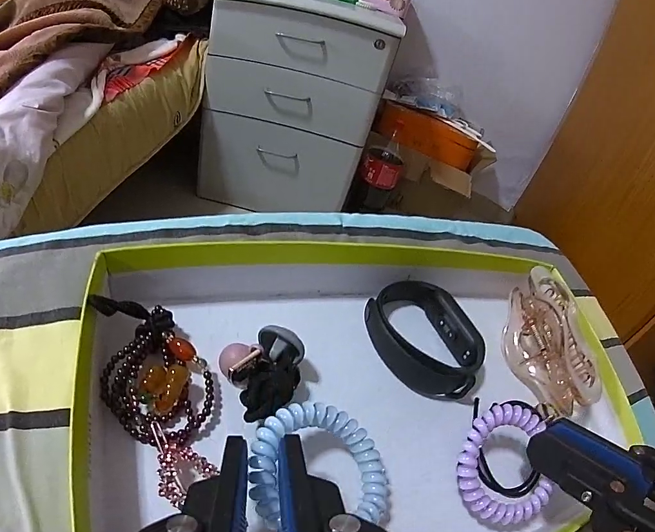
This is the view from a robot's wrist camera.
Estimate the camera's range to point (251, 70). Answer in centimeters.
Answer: roughly 76.9cm
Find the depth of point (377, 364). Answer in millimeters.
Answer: roughly 178mm
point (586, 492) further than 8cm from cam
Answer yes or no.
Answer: yes
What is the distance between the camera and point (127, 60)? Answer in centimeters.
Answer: roughly 63.7cm
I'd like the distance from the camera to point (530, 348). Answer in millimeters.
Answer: roughly 194mm
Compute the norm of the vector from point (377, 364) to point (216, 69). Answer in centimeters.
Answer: roughly 80.3cm
